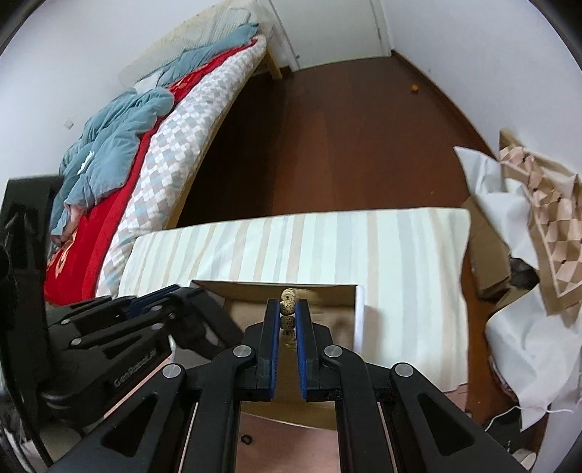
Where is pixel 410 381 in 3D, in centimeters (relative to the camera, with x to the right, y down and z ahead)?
(3.6, 4.3, 5.2)

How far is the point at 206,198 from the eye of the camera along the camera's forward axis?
113.3 centimetres

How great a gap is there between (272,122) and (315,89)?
461mm

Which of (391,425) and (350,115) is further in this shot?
(350,115)

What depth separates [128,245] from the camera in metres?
0.422

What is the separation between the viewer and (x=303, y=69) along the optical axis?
1703 millimetres

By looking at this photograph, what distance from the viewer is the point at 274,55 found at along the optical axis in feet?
5.203

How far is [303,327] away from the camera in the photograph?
9.1cm

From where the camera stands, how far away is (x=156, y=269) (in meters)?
0.364

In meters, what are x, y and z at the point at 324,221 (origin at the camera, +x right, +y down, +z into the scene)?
(0.043, -0.019, 0.299)

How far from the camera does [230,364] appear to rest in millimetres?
66

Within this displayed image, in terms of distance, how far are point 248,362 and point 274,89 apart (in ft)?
6.538

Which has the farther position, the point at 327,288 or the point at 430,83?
the point at 430,83

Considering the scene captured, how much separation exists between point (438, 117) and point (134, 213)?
1.392 metres

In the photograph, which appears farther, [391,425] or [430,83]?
[430,83]

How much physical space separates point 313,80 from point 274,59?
1.485 feet

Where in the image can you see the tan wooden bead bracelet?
(287, 307)

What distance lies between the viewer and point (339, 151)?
1000 millimetres
